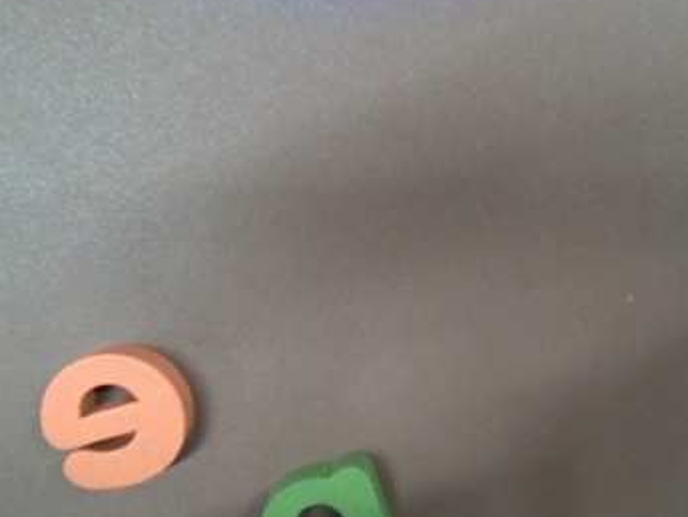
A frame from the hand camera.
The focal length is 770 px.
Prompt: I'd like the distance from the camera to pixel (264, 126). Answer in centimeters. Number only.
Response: 14.5

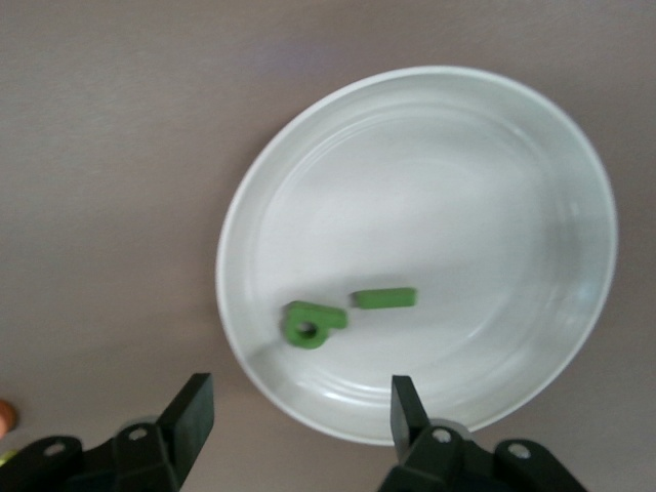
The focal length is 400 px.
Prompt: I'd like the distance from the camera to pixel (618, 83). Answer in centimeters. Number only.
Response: 19.7

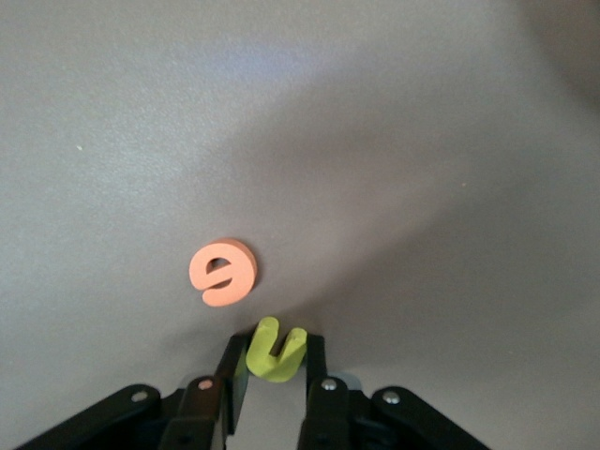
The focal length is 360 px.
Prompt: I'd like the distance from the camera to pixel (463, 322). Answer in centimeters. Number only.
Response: 15.3

